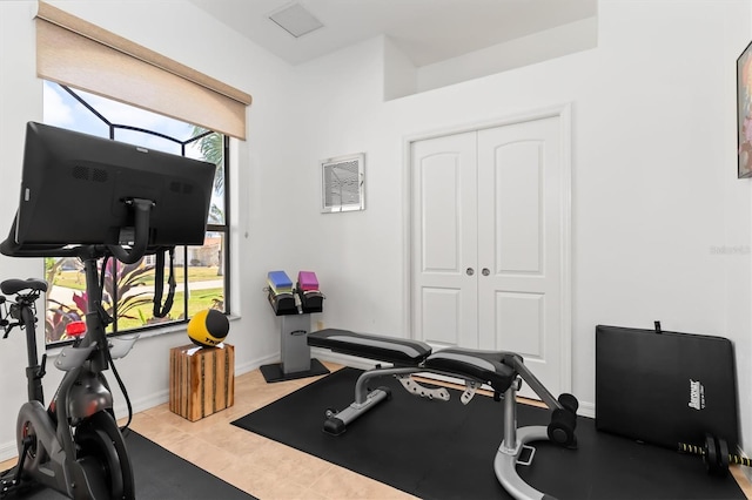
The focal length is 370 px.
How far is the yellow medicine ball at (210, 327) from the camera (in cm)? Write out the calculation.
Endpoints: (186, 328), (229, 327)
Real size ≈ 31.5 cm
Size in pixels = √((229 − 186)² + (328 − 327)²) = 43 px
Distance = focal length × real size ÷ size in pixels = 370 × 31.5 ÷ 43 = 271.0 cm
